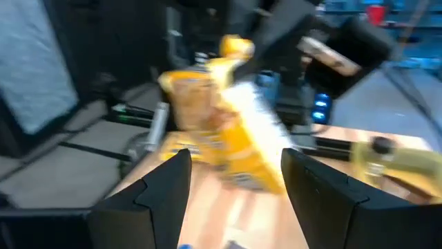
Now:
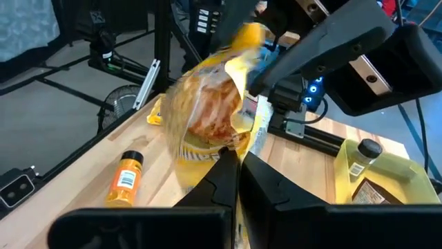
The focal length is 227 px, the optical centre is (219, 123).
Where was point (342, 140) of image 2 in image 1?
[355, 143]
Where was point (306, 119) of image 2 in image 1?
[312, 130]
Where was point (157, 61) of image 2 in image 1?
[165, 104]
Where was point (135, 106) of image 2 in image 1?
[148, 148]
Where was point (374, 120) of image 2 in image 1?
[392, 122]
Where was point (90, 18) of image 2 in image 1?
[100, 78]
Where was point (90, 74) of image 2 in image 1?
[107, 130]
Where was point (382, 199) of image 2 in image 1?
[405, 192]
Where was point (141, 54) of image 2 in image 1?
[151, 104]
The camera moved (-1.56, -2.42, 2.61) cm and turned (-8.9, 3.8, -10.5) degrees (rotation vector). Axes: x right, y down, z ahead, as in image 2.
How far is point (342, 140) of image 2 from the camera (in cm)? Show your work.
Match in image 1: (355, 143)
Lens distortion: small
Corrected for the turn = (355, 143) rotated by (8.9, -3.8, 10.5) degrees = (332, 130)
Parallax in x = 332 - 342 = -10 px
Pixels from centre = 332 - 219 = 113 px
Depth = (focal length × move right - pixels from centre × move ahead) / parallax = (227 × (-1.56) - 113 × 2.61) / (-10) = (-354.12 - 294.93) / (-10) = -649.05 / (-10) = 64.9 cm
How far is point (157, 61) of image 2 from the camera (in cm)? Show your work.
Match in image 1: (165, 104)
Lens distortion: small
Corrected for the turn = (165, 104) rotated by (8.9, -3.8, 10.5) degrees = (155, 56)
Parallax in y = 56 - 61 = -5 px, too small to triangulate
Estimated depth ≈ 63.8 cm
